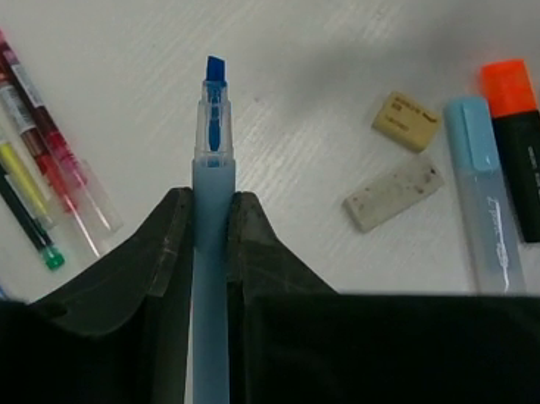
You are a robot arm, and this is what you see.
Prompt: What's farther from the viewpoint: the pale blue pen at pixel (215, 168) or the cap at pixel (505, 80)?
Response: cap

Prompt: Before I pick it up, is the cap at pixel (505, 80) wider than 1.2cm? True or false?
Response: true

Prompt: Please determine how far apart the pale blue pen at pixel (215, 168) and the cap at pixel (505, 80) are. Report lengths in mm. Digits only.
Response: 247

